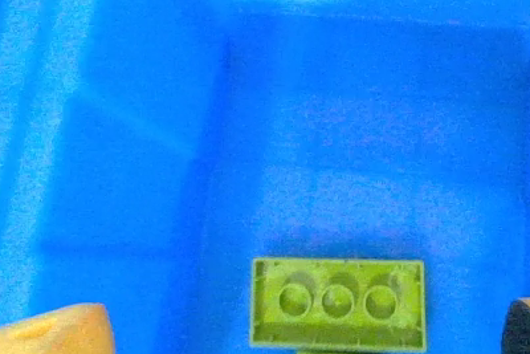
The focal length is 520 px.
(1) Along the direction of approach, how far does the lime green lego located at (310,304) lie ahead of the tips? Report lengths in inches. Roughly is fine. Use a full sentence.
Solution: The gripper's remaining advance to be level with the lime green lego located at (310,304) is 3 in.
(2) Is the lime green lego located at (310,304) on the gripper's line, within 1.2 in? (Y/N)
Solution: N.
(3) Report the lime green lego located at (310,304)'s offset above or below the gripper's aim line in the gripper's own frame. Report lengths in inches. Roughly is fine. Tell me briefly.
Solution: Move the gripper 3 in down.
